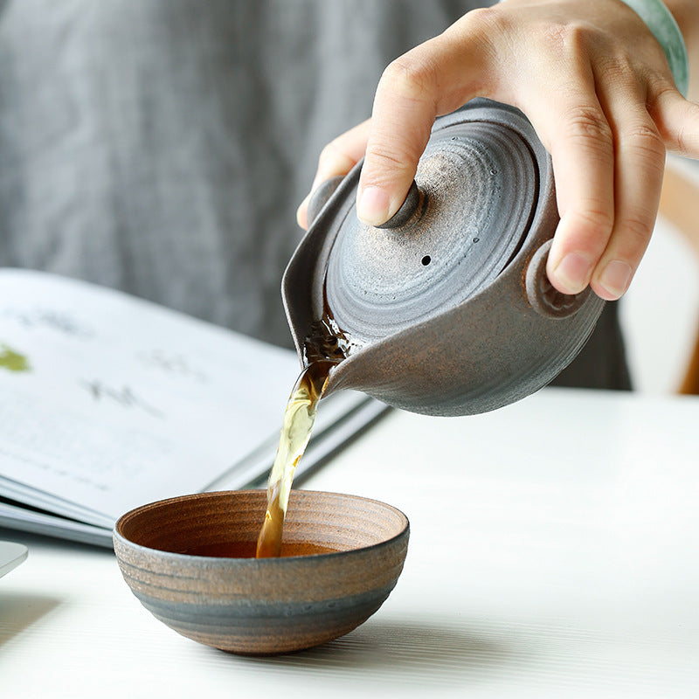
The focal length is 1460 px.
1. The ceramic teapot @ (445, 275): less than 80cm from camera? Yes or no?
Yes
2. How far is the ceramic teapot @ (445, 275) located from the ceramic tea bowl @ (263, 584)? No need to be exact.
12cm
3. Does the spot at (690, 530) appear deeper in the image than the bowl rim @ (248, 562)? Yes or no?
Yes
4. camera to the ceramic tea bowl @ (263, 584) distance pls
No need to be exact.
38cm
